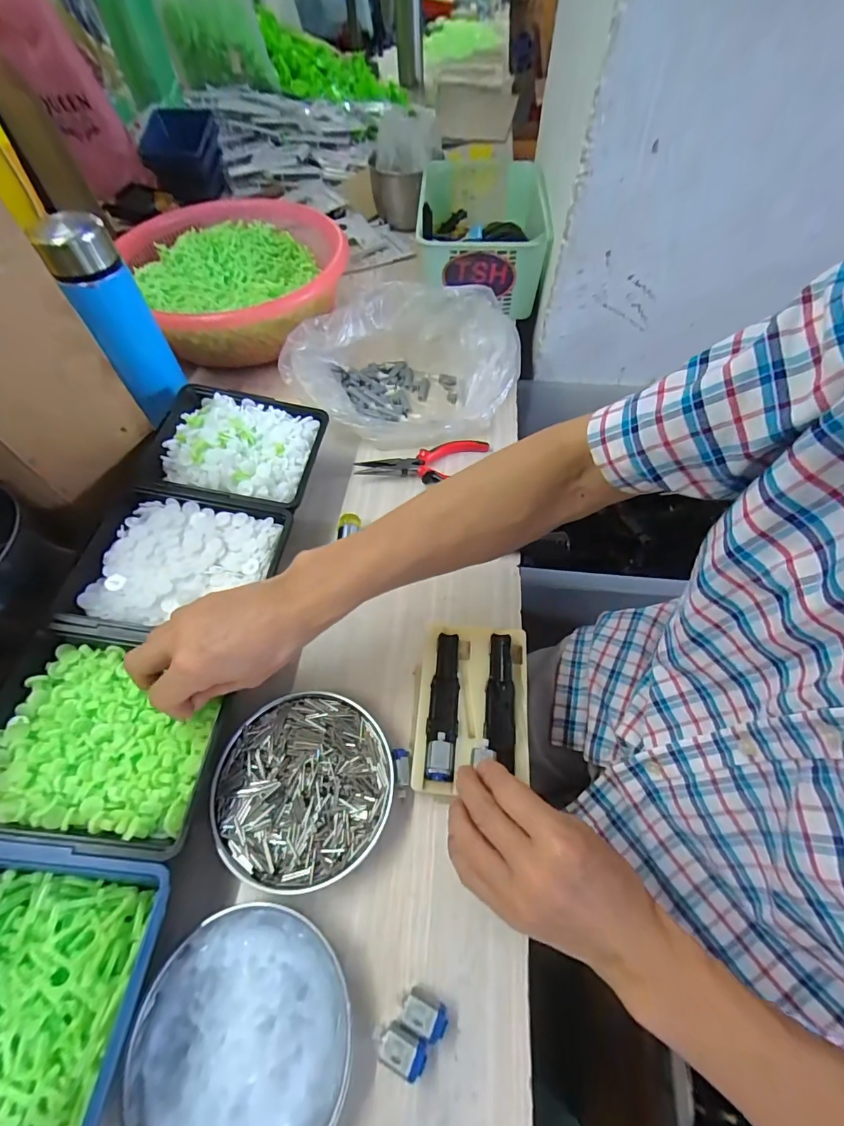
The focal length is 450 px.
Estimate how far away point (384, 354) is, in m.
0.506
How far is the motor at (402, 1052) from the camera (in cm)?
27.6
